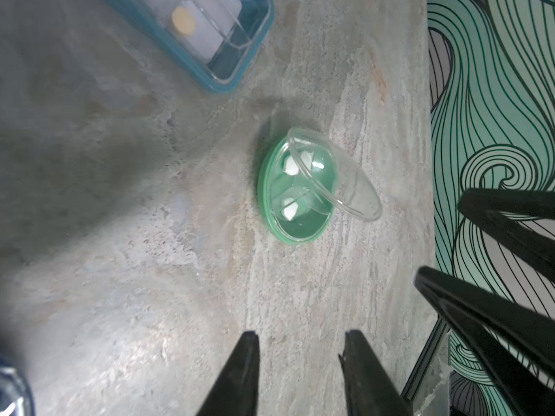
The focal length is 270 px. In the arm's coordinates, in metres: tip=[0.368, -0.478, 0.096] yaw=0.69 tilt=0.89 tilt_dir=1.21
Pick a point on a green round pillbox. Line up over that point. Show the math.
Green round pillbox: pixel (298, 194)
Going straight down, the gripper lands at: (191, 273)
Offset right in the picture ≈ 0.068 m
Offset up in the picture ≈ 0.037 m
Picture right, in the arm's axes = (cos(yaw), sin(yaw)) = (cos(0.69), sin(0.69)) = (0.771, 0.637)
Picture up, in the arm's axes = (-sin(yaw), cos(yaw)) = (-0.637, 0.771)
Move = offset right · picture right + offset up · picture up = 0.068 · (0.771, 0.637) + 0.037 · (-0.637, 0.771) = (0.029, 0.072) m
Target = tip + move = (0.368, -0.478) + (0.029, 0.072) = (0.397, -0.406) m
Length of the move = √(0.029² + 0.072²) = 0.078 m
Lined up already (within 0.02 m)? 0.078 ≥ 0.02, so no
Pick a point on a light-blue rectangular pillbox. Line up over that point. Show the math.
Light-blue rectangular pillbox: pixel (187, 10)
Going straight down, the gripper lands at: (191, 273)
Offset right in the picture ≈ -0.001 m
Offset up in the picture ≈ 0.129 m
Picture right, in the arm's axes = (cos(yaw), sin(yaw)) = (cos(0.69), sin(0.69)) = (0.771, 0.637)
Picture up, in the arm's axes = (-sin(yaw), cos(yaw)) = (-0.637, 0.771)
Move = offset right · picture right + offset up · picture up = -0.001 · (0.771, 0.637) + 0.129 · (-0.637, 0.771) = (-0.083, 0.099) m
Target = tip + move = (0.368, -0.478) + (-0.083, 0.099) = (0.285, -0.379) m
Length of the move = √((-0.083)² + 0.099²) = 0.129 m
Lined up already (within 0.02 m)? 0.129 ≥ 0.02, so no
